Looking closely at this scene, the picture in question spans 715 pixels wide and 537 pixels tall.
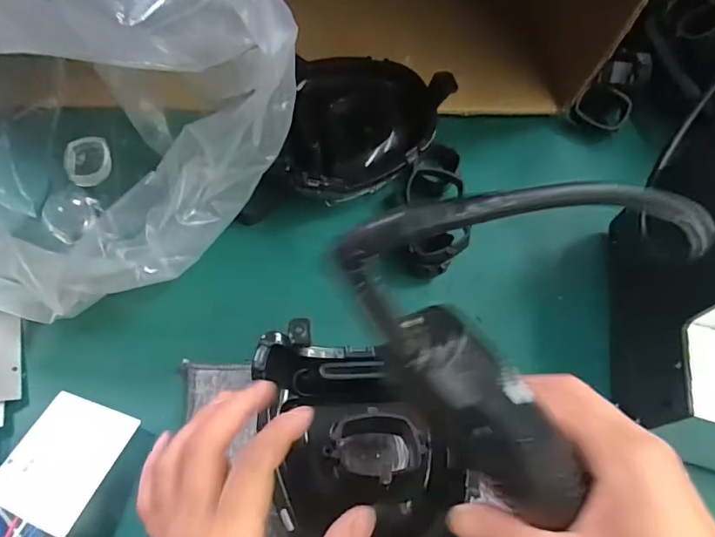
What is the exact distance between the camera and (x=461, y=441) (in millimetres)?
174

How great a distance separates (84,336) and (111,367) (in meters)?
0.030

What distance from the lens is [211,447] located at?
219mm

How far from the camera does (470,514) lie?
20.9 cm

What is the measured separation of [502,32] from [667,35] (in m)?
0.147

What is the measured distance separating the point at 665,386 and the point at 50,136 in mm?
465

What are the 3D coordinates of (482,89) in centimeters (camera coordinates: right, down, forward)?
(12.1, -17.6, 49.5)

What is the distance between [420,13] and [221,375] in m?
0.388

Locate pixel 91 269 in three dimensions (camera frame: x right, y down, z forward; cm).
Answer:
(-16.7, 0.1, 29.8)

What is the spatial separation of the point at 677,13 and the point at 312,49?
338 millimetres

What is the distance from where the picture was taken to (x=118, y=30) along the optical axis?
21.9 cm

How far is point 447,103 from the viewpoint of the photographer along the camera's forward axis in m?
0.498

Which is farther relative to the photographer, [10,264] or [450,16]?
[450,16]

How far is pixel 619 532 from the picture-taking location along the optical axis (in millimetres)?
185

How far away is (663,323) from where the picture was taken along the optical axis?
313mm

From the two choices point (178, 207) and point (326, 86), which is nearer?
point (178, 207)

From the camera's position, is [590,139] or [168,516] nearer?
[168,516]

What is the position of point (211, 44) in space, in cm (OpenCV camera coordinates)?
(-7.2, -11.0, 23.8)

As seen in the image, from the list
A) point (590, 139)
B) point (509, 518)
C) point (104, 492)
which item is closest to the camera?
point (509, 518)

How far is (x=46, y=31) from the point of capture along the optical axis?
0.737 feet

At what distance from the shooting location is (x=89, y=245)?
0.325 m

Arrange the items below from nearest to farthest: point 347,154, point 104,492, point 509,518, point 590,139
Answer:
point 509,518 → point 104,492 → point 347,154 → point 590,139

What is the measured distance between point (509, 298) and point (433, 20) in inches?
11.14
